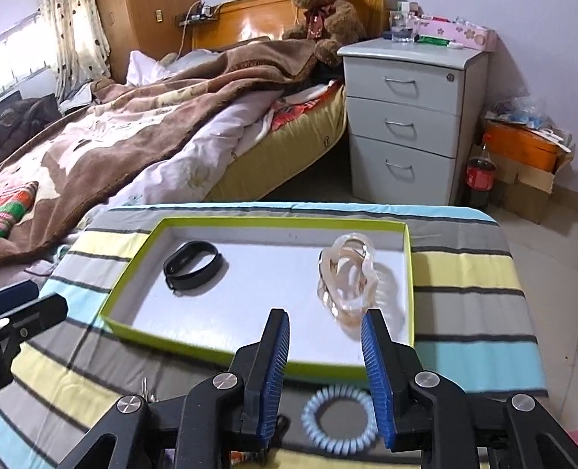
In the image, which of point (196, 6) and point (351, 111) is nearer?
point (351, 111)

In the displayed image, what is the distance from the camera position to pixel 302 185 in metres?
1.34

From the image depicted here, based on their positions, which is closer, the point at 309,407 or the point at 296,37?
the point at 309,407

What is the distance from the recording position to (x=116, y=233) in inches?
16.78

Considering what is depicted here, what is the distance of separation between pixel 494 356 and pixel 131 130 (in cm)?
115.1

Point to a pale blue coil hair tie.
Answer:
(338, 418)

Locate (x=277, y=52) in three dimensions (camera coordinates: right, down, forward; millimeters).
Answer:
(-56, -671, 1054)

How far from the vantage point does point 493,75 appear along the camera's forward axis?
96.4 cm

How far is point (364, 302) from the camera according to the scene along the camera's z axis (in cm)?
23.1

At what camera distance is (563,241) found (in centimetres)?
87.1

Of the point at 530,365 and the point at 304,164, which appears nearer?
the point at 530,365

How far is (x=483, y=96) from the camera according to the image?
964 millimetres

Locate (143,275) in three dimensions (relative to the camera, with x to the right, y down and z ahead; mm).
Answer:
(-164, 45, 335)

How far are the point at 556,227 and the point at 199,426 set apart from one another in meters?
1.36

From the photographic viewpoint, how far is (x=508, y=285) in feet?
0.83

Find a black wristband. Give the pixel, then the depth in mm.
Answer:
[192, 265], 345 mm

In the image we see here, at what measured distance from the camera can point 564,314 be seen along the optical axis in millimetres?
671

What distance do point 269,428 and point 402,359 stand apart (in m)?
0.04

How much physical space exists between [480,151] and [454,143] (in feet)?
0.75
